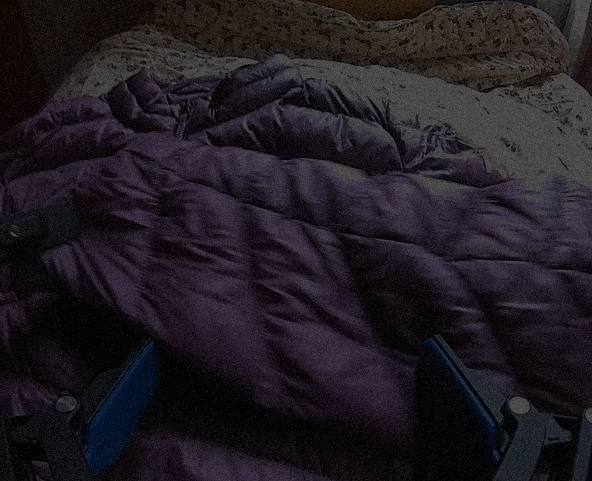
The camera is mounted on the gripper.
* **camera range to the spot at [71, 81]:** 38.8 centimetres
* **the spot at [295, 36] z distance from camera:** 65.4 centimetres
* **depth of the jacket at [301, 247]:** 11.8 centimetres
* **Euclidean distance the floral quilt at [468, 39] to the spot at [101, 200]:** 90.7 centimetres
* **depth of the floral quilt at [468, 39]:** 61.6 centimetres
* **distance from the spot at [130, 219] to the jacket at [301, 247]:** 7.6 centimetres
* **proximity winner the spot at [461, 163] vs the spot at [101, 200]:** the spot at [101, 200]
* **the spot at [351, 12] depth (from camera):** 62.8 centimetres
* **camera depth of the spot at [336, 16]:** 59.4 centimetres
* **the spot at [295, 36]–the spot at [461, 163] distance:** 66.2 centimetres
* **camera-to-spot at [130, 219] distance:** 12.4 centimetres
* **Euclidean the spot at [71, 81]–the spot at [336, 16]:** 58.3 centimetres
